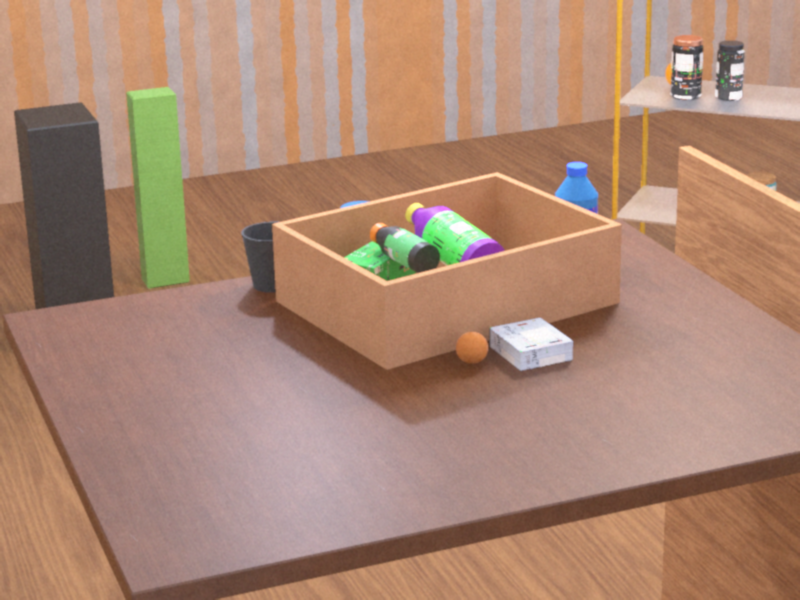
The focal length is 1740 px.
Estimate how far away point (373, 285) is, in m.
2.302
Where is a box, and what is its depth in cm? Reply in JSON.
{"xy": [531, 344], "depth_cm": 231.8}
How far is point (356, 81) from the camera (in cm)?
604.9
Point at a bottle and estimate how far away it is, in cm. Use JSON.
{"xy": [450, 234], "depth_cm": 241.9}
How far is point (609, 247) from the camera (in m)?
2.478
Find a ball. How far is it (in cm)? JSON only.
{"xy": [472, 347], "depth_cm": 230.9}
